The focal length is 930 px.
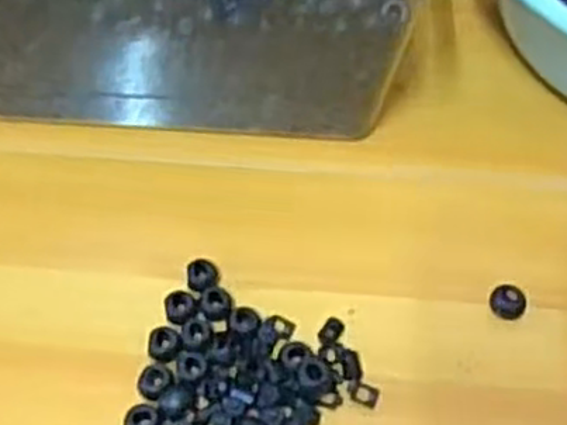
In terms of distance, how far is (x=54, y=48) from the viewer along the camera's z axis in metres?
0.497

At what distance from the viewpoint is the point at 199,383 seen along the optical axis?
1.480 feet

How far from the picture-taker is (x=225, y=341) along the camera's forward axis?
1.540ft

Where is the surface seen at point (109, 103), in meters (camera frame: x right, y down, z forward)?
(-0.103, -0.064, 0.535)

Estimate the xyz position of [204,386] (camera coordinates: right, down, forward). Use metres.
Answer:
(-0.038, 0.082, 0.450)

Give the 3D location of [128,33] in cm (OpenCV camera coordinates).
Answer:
(-8.3, -9.6, 48.7)

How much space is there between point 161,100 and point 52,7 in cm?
8.8

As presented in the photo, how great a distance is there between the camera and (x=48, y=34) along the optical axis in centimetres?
48.9

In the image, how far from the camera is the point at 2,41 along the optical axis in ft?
1.602

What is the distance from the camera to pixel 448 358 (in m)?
0.483

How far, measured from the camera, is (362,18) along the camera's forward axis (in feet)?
1.552

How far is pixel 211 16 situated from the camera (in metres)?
0.473

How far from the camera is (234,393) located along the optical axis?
17.75 inches
